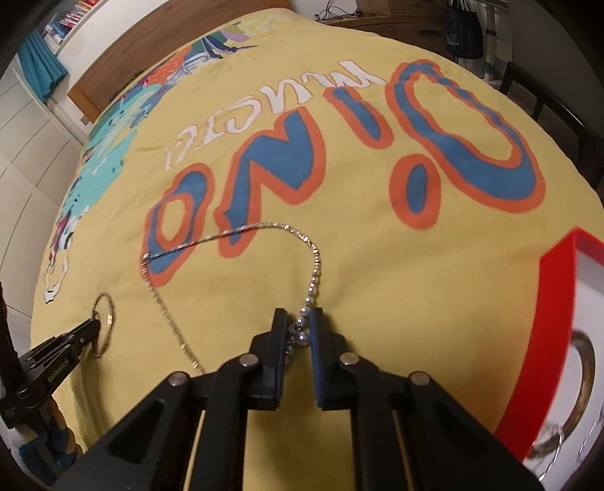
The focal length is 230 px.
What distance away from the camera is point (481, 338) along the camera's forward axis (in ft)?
0.259

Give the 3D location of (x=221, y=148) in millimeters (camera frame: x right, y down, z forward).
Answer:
(-75, -103, 200)

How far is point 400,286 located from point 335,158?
9.1cm

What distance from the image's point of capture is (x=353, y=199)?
5.06 inches

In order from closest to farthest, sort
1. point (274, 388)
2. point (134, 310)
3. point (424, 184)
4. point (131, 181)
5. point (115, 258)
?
point (274, 388) → point (424, 184) → point (134, 310) → point (115, 258) → point (131, 181)

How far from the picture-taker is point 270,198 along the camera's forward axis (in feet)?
0.493

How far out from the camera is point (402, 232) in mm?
112

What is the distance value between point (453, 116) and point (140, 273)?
29.8cm

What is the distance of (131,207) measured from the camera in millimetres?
220

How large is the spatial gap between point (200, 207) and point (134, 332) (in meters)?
0.116

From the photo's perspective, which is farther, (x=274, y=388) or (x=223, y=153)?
(x=223, y=153)

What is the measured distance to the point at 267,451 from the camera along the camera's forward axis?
0.287 ft

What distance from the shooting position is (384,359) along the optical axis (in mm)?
93

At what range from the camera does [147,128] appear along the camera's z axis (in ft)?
1.227

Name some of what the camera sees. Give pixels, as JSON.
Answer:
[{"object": "silver chain necklace", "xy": [242, 229]}, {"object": "red jewelry box", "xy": [555, 324]}]

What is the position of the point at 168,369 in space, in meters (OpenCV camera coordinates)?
(-0.086, 0.076, 0.122)

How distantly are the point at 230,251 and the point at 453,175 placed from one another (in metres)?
0.150

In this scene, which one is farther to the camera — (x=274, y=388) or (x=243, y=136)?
(x=243, y=136)
